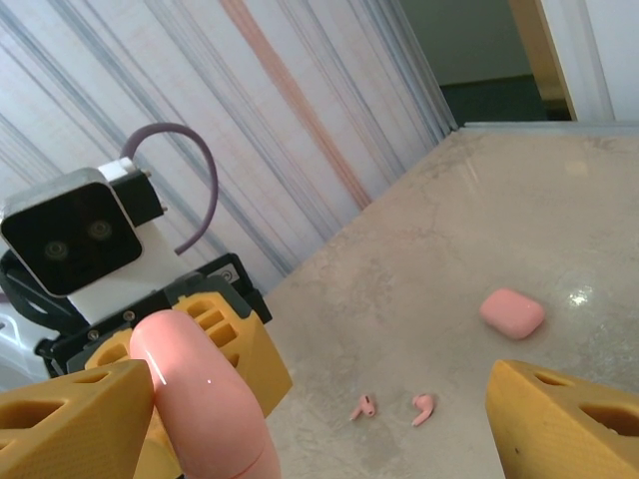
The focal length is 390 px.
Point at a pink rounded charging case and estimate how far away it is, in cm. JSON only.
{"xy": [207, 406], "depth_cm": 9.0}
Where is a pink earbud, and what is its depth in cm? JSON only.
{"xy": [422, 401], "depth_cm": 39.1}
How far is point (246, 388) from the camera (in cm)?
9.8
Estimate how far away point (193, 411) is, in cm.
9.0
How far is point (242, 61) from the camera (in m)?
0.70
